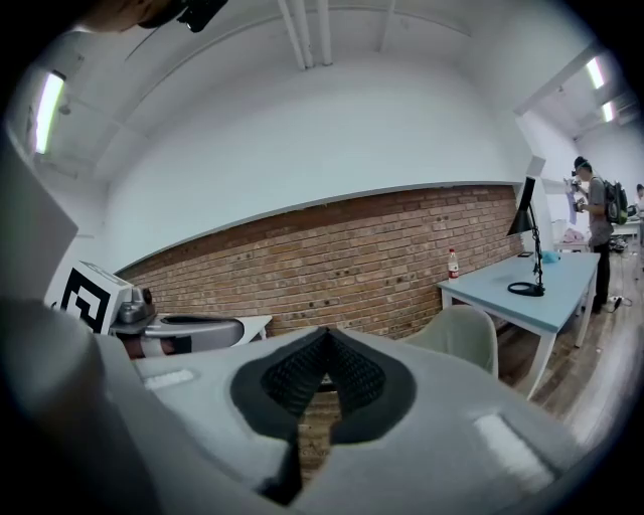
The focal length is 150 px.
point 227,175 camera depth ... 88 cm
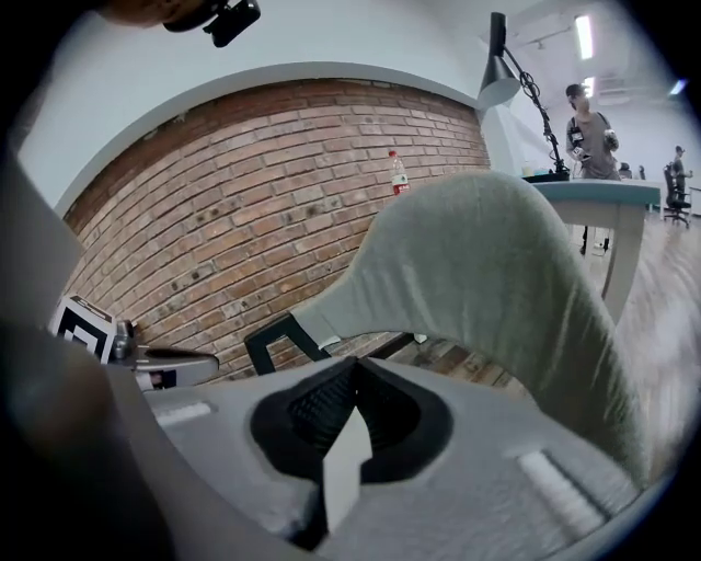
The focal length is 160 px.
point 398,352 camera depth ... 88 cm
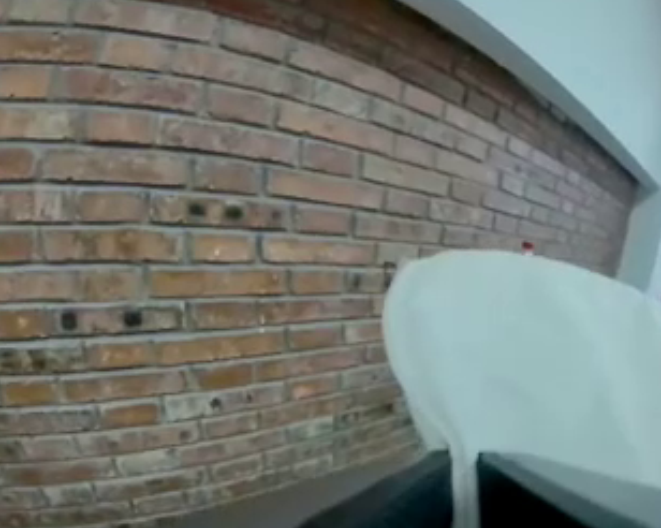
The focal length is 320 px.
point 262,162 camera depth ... 58 cm
